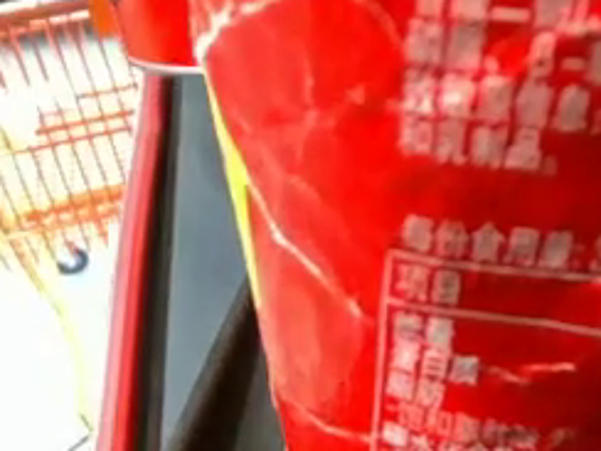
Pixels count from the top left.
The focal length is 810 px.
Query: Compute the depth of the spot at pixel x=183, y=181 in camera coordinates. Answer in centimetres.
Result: 29.3
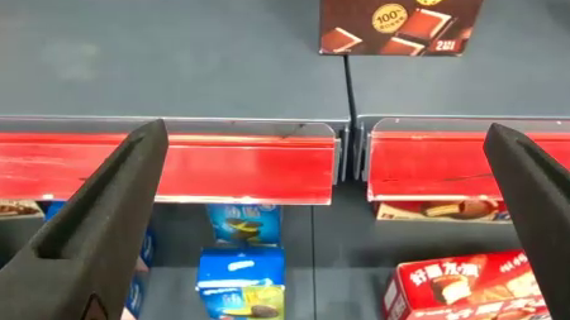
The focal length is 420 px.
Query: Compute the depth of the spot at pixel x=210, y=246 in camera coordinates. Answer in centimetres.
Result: 59.6
